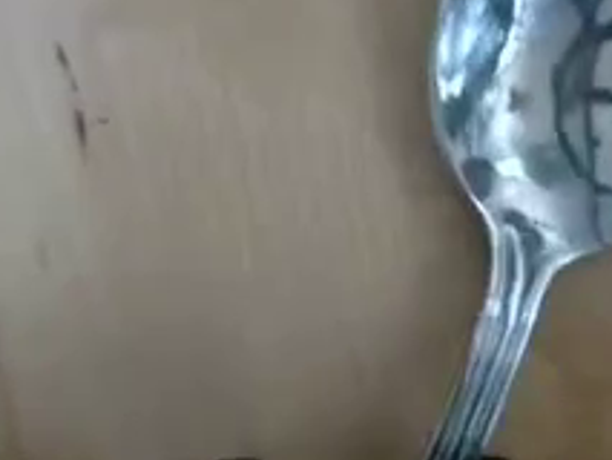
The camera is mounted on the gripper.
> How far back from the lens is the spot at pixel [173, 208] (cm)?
Looks like 10.2 centimetres.
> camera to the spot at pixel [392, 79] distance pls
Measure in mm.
Depth: 104 millimetres.
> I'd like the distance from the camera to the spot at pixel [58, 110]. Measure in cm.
I'd estimate 10.0 centimetres.
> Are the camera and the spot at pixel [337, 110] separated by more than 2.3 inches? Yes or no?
yes
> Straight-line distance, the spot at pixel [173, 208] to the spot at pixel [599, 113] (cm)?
~4.6 centimetres
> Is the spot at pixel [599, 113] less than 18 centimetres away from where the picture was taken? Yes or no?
yes
